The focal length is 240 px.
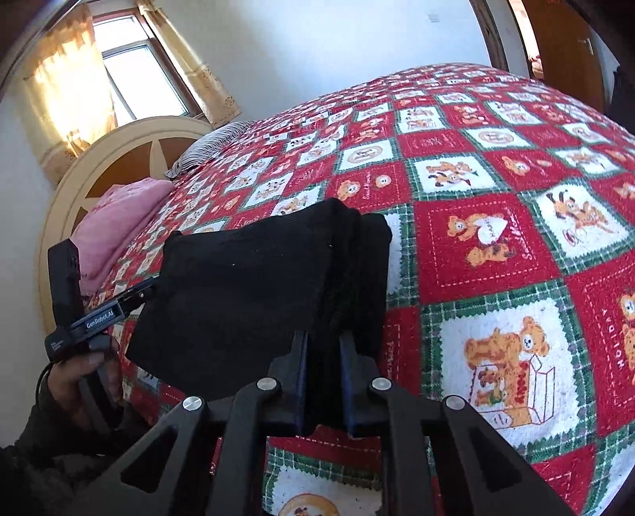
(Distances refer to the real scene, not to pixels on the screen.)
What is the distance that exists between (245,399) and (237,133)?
1.588 m

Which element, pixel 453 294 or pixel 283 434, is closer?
pixel 283 434

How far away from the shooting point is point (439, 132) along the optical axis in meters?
0.284

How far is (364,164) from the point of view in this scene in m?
0.289

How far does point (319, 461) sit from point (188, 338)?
140mm

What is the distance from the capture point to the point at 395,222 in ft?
0.626

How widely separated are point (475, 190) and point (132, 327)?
48.3 cm

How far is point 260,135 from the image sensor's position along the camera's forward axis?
2.783ft

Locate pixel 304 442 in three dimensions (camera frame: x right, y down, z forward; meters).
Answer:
(-0.009, 0.103, 0.122)

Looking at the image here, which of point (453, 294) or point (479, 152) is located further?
point (479, 152)

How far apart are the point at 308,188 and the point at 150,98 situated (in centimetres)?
193.1

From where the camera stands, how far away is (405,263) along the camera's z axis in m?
0.162

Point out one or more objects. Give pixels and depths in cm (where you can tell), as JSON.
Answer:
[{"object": "pants", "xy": [246, 286]}, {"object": "pink blanket", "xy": [115, 222], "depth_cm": 63.1}, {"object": "round headboard", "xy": [119, 159]}]

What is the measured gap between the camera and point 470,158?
0.210m

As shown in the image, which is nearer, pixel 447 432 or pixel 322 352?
pixel 447 432

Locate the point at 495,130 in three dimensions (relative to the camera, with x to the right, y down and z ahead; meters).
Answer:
(0.251, -0.204, 0.237)

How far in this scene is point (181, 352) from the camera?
0.575 ft

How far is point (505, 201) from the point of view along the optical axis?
150 mm
